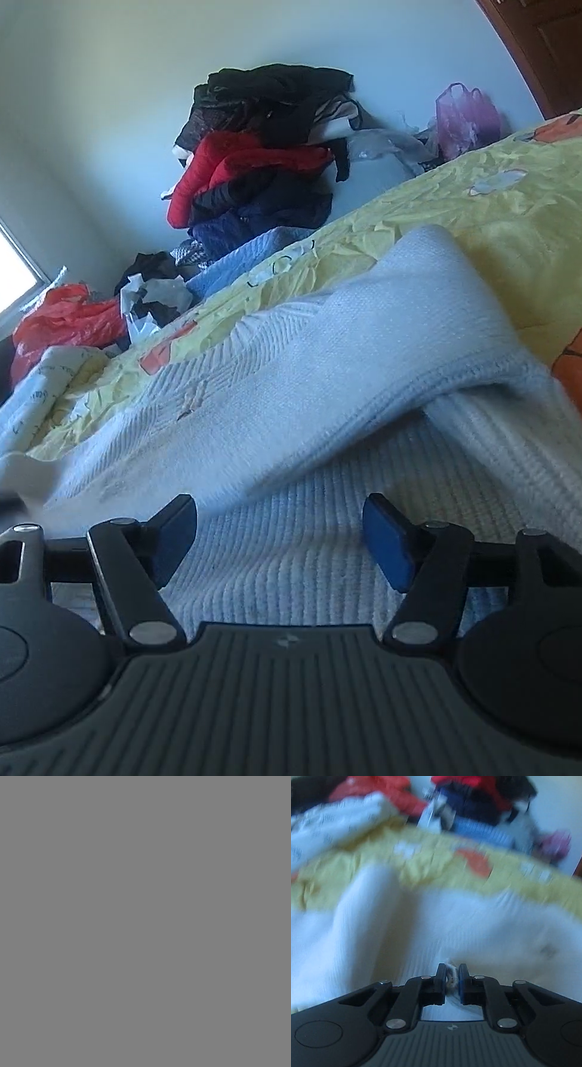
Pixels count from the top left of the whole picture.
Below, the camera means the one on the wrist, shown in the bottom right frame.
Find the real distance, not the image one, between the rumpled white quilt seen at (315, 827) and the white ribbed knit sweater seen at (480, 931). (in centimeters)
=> 39.1 cm
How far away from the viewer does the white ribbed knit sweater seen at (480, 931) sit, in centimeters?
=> 24.7 cm
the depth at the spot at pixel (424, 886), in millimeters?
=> 306 mm
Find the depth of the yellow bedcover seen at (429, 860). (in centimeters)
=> 36.4 cm
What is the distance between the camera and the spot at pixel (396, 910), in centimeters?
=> 22.7 cm
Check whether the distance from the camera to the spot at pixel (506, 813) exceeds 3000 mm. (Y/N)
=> N
